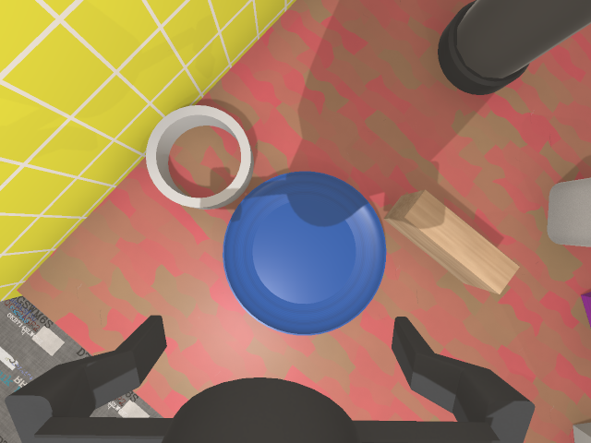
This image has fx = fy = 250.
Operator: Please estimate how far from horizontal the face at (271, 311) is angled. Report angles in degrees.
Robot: 19 deg.
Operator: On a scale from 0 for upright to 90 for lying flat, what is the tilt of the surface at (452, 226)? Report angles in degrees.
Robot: 90 deg.
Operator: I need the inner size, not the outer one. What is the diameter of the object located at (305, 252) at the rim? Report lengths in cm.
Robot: 16 cm.
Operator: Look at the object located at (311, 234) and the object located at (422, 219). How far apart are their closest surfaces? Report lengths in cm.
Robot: 1 cm.
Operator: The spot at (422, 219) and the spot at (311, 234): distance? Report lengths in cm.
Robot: 10 cm.
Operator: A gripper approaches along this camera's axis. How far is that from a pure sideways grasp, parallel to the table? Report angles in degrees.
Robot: 87 deg.
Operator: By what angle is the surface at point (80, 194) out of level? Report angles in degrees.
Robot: 90 deg.
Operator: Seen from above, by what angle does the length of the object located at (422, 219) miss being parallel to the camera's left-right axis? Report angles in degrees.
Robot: 38 deg.
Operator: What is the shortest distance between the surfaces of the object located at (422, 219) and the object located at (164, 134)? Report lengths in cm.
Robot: 14 cm.
